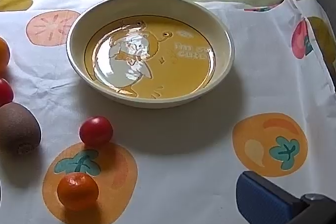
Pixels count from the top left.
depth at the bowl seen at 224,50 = 434 millimetres
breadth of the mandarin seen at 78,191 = 38 millimetres
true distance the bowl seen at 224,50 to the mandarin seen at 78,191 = 245 millimetres
